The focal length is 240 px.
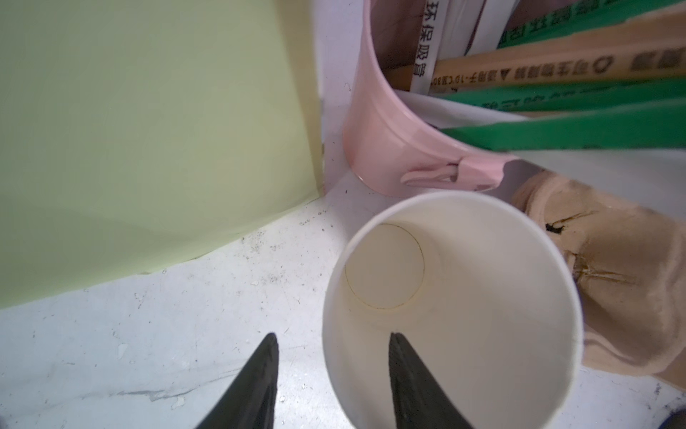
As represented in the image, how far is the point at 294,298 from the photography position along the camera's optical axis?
18.7 centimetres

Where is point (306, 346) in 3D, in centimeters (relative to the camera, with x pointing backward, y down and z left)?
(-18.6, 9.7, 2.3)

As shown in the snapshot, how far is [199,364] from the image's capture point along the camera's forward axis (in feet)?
0.595

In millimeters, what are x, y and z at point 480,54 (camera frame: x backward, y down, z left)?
(-101, -61, -60)

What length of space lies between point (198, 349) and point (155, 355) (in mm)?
31

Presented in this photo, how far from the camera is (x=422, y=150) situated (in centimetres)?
9.5

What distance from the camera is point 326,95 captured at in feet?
0.642

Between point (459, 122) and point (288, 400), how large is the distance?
0.207 meters

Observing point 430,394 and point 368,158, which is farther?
point 368,158

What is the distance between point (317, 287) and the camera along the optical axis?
18.8cm

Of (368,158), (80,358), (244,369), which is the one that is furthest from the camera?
(80,358)

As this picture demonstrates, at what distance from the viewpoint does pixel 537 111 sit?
80 millimetres

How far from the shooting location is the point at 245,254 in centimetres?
18.7

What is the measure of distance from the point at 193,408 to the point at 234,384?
16.2cm

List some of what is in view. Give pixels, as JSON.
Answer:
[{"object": "paper bag", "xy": [148, 129]}, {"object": "cup", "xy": [482, 297]}, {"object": "pulp carrier", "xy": [624, 290]}]

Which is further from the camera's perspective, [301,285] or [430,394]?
[301,285]

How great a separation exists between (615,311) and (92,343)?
365 mm

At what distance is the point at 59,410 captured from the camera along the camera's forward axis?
0.575 ft
